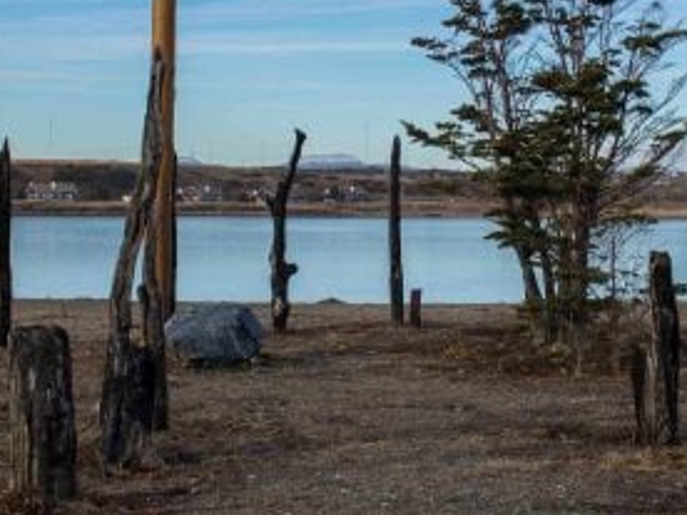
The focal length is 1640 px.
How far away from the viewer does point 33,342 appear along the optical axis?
400 inches

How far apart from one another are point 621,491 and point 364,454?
2302mm

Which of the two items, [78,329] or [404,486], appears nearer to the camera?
[404,486]

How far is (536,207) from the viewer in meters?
19.8

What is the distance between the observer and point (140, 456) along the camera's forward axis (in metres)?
11.9

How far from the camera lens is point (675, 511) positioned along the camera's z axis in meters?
10.1

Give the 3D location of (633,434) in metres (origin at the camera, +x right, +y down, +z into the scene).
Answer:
(2.30, 1.39, 13.12)

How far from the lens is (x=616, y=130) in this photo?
1947 centimetres

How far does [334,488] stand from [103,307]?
18.0 m

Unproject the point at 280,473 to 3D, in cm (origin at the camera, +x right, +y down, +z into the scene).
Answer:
(-43, 148, 1148)

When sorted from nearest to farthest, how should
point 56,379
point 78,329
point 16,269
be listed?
point 56,379 → point 78,329 → point 16,269

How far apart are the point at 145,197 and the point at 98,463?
2059 millimetres

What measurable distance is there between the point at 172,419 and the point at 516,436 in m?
2.97

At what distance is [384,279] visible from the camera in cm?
4571

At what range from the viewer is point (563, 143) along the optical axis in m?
19.2

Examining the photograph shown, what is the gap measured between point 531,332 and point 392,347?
229 centimetres

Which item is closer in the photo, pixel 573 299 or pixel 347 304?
pixel 573 299

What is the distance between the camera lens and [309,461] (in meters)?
12.0

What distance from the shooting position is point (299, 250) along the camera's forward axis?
68.6 m

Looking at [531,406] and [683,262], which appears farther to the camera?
[683,262]

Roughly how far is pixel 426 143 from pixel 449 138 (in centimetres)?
29

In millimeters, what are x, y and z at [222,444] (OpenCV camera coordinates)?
(-925, 1429, 12881)

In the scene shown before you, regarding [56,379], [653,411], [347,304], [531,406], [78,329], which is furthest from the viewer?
[347,304]
